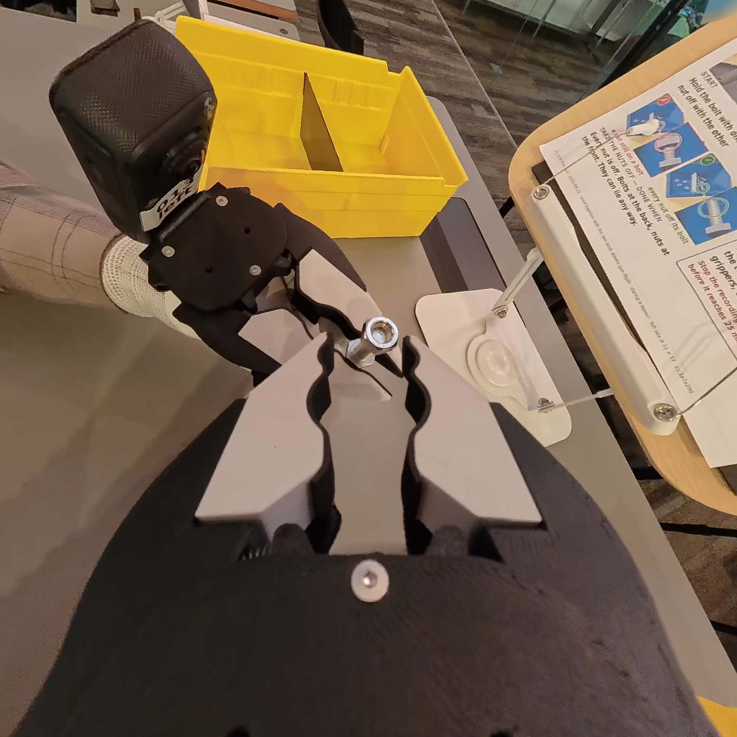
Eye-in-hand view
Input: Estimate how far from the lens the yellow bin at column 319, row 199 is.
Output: 13.1 inches
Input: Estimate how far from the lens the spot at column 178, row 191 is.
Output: 5.4 inches
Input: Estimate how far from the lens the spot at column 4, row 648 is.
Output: 7.8 inches
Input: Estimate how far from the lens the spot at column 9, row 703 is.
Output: 7.5 inches
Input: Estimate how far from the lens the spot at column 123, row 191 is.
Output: 4.4 inches
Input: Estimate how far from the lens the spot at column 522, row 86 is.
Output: 136.4 inches
